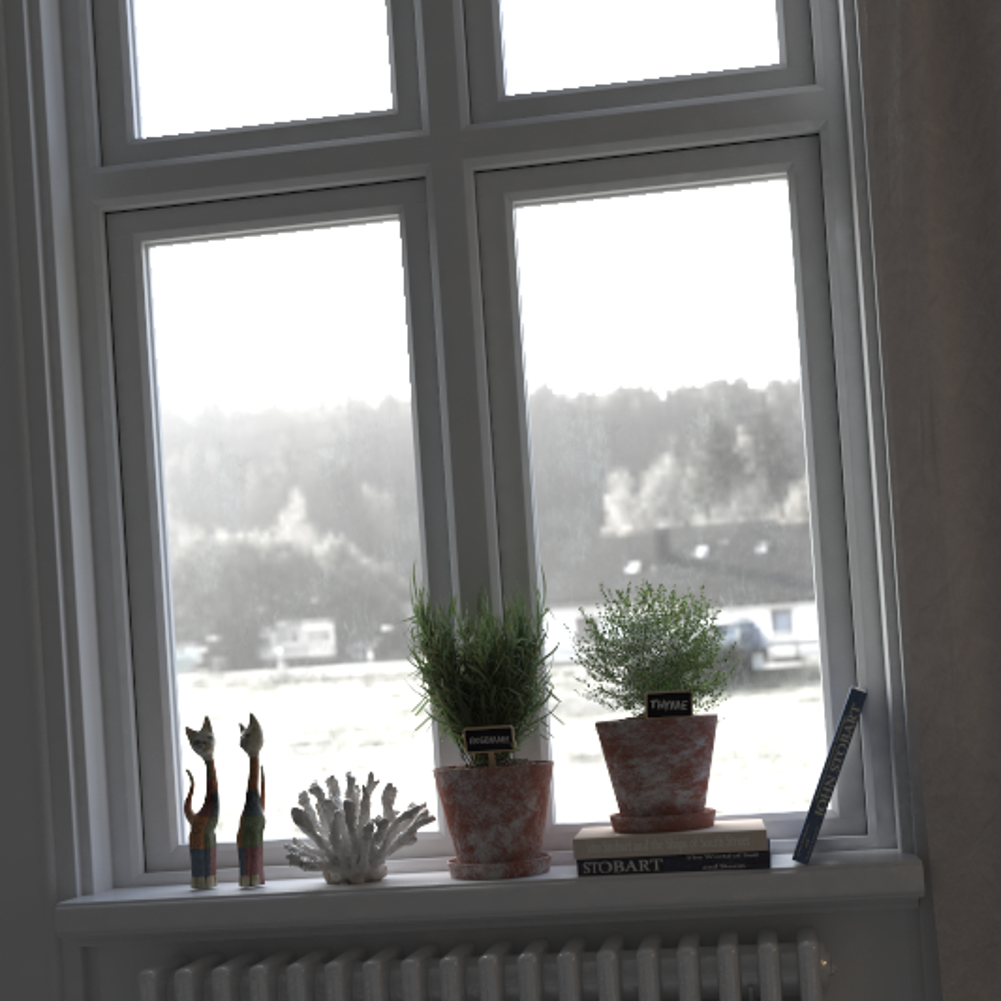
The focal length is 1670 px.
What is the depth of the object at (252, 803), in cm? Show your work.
Opposite edges: (252, 715), (249, 888)
Physical size ≈ 22.4 cm
Size in the image = sqrt((252 - 249)^2 + (888 - 715)^2) = 173 px
Depth = focal length * physical size / size in the image = 1670 * 22.4 / 173 = 216.2 cm
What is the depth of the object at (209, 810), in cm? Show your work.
Opposite edges: (202, 721), (201, 890)
Physical size ≈ 22.2 cm
Size in the image = sqrt((202 - 201)^2 + (890 - 721)^2) = 169 px
Depth = focal length * physical size / size in the image = 1670 * 22.2 / 169 = 219.4 cm
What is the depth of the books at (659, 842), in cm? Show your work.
Opposite edges: (573, 843), (766, 833)
Physical size ≈ 24.2 cm
Size in the image = sqrt((766 - 573)^2 + (843 - 833)^2) = 193 px
Depth = focal length * physical size / size in the image = 1670 * 24.2 / 193 = 209.4 cm
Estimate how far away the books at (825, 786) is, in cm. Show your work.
Opposite edges: (860, 689), (799, 864)
Physical size ≈ 23.0 cm
Size in the image = sqrt((860 - 799)^2 + (864 - 689)^2) = 185 px
Depth = focal length * physical size / size in the image = 1670 * 23.0 / 185 = 207.6 cm
